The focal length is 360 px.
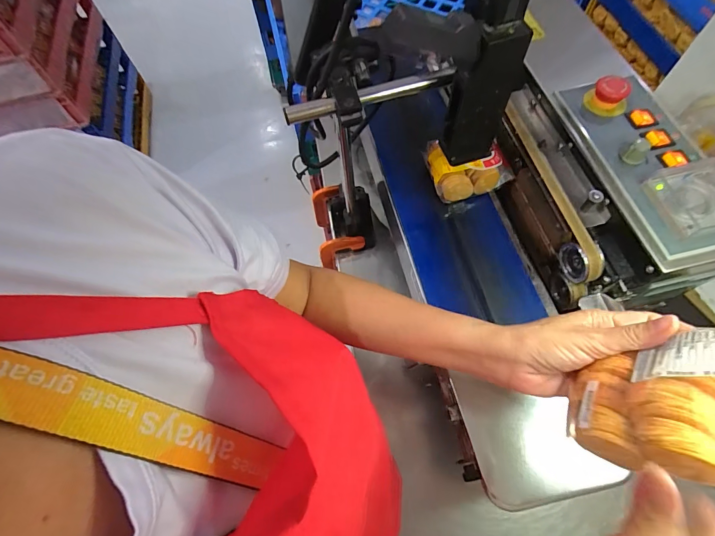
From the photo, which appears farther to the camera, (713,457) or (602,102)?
(602,102)

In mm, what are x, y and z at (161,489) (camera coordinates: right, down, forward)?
(-89, 100, 165)

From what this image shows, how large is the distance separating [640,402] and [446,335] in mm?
138

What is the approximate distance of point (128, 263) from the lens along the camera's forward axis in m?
0.19

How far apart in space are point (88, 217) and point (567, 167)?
0.50m

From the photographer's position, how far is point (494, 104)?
1.277 feet

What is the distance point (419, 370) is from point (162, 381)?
17.99 inches

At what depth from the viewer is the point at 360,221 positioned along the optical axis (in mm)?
662

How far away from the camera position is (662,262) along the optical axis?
1.194ft

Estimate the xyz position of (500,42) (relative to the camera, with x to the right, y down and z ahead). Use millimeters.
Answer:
(128, -202, 327)

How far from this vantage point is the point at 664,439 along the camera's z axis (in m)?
0.21

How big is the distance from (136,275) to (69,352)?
48 millimetres

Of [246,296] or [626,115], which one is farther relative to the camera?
[626,115]

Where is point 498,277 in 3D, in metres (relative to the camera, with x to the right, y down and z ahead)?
(0.220, 0.015, 0.570)

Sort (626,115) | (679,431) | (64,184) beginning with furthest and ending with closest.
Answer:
(626,115)
(679,431)
(64,184)

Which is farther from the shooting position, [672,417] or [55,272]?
[672,417]

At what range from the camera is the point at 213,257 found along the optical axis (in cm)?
23.5

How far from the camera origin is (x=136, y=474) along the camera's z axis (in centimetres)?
15.9

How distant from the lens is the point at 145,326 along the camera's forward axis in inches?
7.04

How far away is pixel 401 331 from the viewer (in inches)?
13.54

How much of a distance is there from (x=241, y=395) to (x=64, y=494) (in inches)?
3.44

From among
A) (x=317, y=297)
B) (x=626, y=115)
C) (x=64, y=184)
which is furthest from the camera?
(x=626, y=115)

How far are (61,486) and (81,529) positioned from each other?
2.0 centimetres
